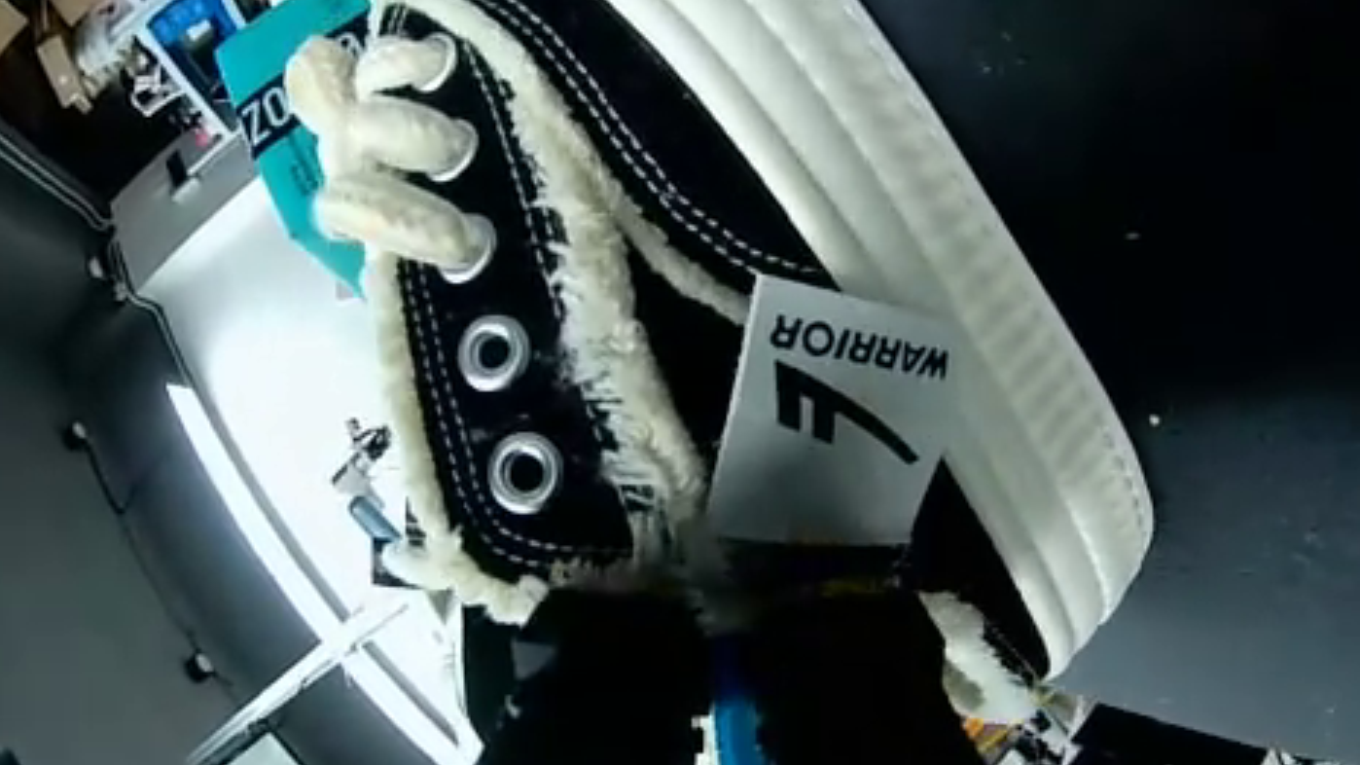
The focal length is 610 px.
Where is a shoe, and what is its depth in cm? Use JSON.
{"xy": [617, 106], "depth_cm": 8.8}
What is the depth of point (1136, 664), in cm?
14.2
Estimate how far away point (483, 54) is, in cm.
9.1
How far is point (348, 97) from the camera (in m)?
0.109
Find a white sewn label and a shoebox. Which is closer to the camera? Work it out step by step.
White sewn label: pixel (844, 398), depth ≈ 8.2 cm
Shoebox: pixel (334, 4), depth ≈ 38.4 cm
Depths: 8.2 < 38.4
Closer to the camera: white sewn label
